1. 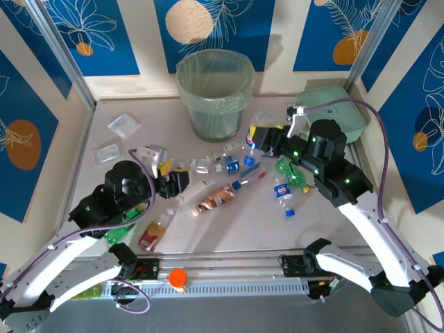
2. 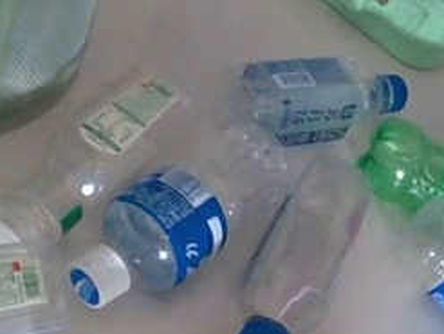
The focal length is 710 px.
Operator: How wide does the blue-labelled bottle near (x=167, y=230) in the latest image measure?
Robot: Approximately 0.060 meters.
